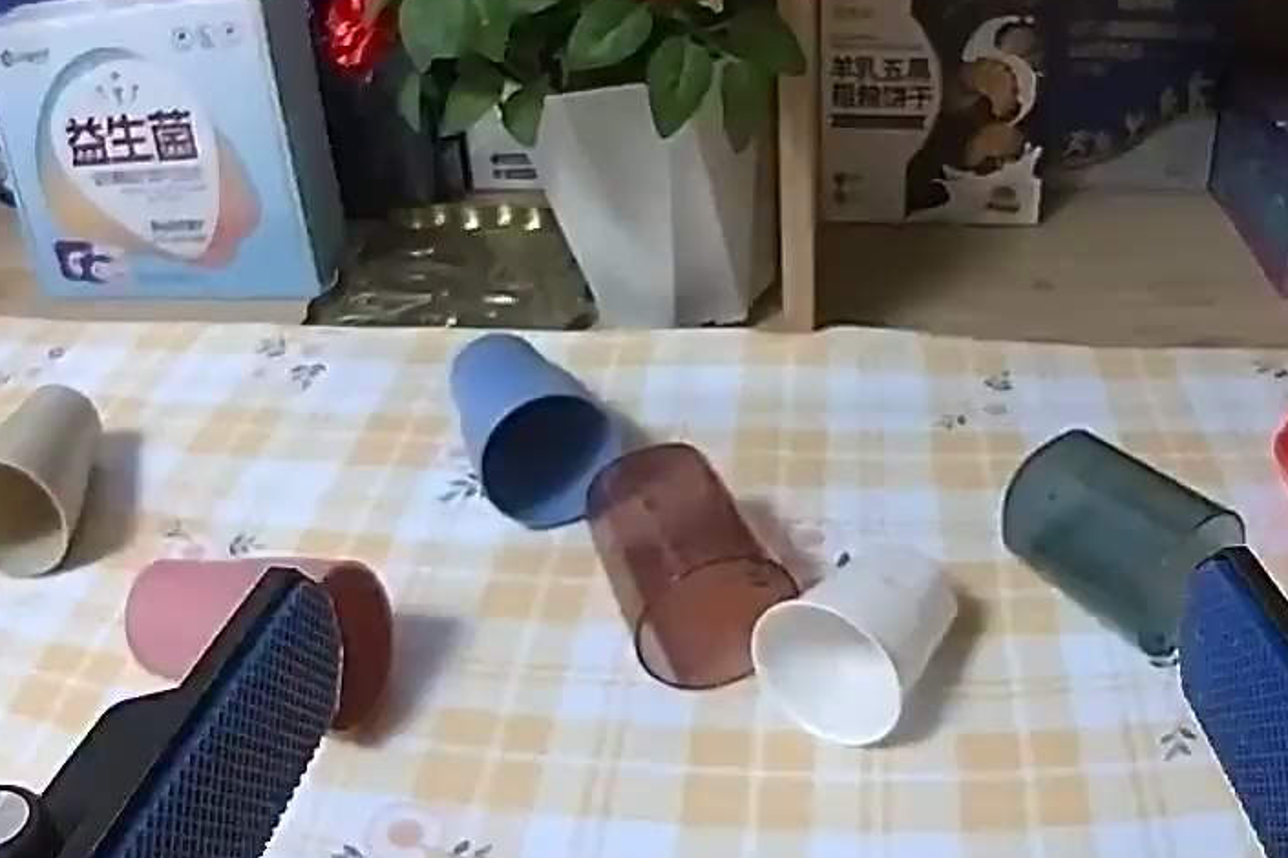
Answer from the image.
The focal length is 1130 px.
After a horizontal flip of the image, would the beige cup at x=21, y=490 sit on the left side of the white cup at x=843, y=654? no
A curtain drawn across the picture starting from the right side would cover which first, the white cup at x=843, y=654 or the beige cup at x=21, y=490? the white cup
